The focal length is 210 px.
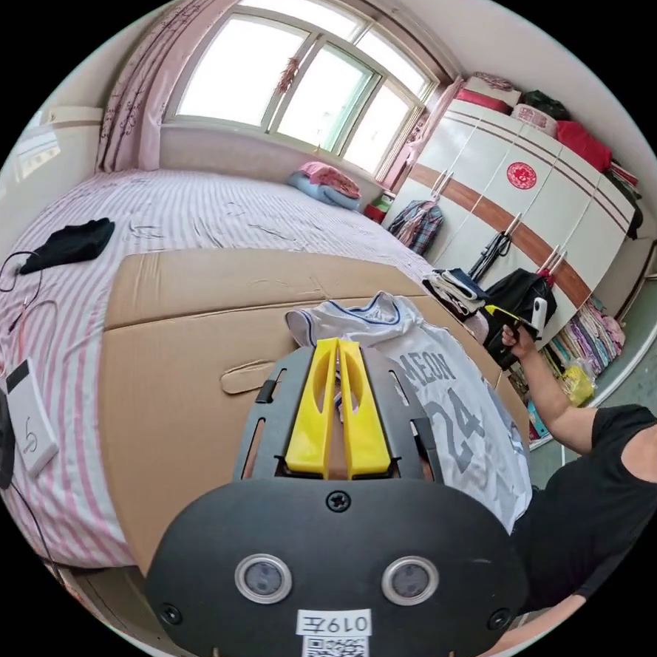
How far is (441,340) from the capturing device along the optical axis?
0.565m

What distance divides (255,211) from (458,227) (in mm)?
1902

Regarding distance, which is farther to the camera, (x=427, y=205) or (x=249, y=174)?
(x=427, y=205)

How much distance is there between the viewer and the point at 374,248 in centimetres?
111.3

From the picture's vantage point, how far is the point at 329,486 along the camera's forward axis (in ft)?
0.154

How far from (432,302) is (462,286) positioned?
19.8cm

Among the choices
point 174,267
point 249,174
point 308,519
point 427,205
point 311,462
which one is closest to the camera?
point 308,519

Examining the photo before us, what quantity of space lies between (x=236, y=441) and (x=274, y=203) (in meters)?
1.198

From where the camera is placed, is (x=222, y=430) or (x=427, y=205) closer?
(x=222, y=430)

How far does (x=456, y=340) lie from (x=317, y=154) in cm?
206.4

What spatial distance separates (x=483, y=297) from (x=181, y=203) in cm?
145.6

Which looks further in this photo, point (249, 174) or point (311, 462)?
point (249, 174)

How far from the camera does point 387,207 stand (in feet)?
7.565

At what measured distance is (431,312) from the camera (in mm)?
723

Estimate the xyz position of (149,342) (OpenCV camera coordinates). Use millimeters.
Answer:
(-259, 16, 234)

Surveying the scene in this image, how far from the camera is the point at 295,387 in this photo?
0.288 feet

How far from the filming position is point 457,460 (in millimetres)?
281

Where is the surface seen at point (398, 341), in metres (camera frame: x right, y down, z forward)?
(0.161, 0.027, 0.460)

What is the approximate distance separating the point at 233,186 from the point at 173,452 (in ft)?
4.651

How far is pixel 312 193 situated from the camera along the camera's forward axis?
1.504 m

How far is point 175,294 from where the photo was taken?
0.313 meters

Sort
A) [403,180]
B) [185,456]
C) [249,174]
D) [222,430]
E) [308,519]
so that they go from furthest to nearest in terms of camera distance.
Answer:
[403,180] → [249,174] → [222,430] → [185,456] → [308,519]

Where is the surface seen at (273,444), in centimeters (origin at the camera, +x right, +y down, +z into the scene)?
(-1.9, 4.0, 6.4)
